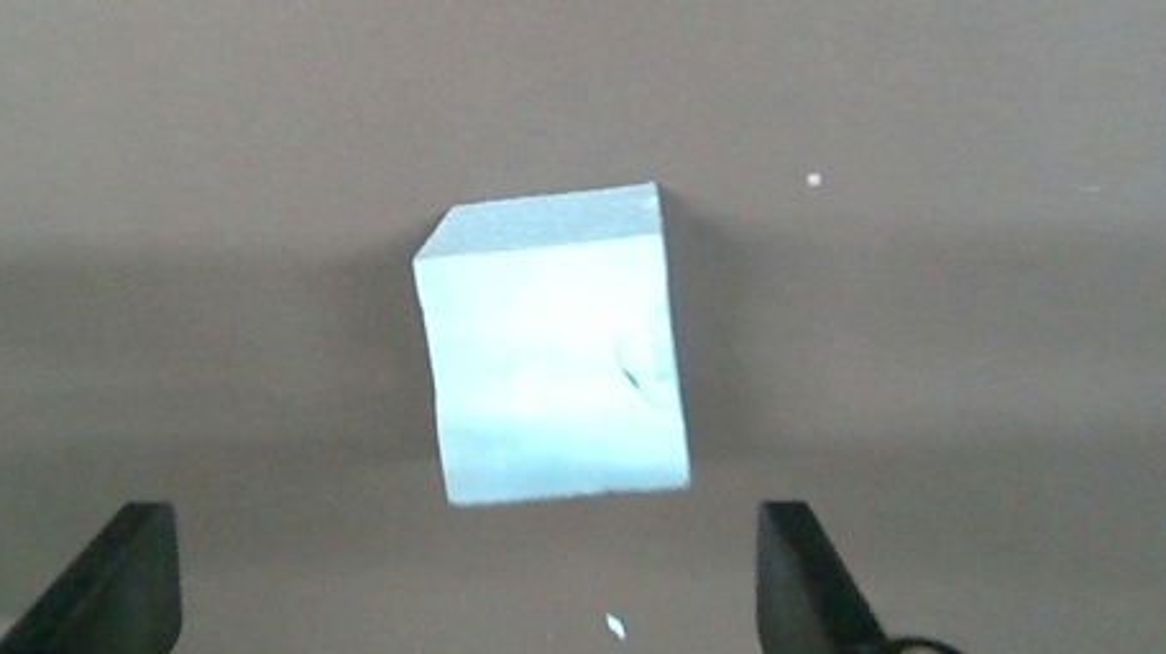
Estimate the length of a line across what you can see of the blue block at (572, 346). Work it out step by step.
Physical span ≈ 5.4 cm
Edges: (431, 362), (672, 335)
Apparent span = √((672 - 431)² + (362 - 335)²) = 243 px
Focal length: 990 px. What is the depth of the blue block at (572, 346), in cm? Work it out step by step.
Distance = focal length × physical span / apparent span = 990 × 5.4 / 243 = 22.0 cm
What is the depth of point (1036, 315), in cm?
27.6
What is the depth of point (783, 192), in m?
0.277
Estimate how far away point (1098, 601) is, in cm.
29.0
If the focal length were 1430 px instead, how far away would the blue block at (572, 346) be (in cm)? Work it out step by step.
Distance = focal length × physical span / apparent span = 1430 × 5.4 / 243 = 31.8 cm
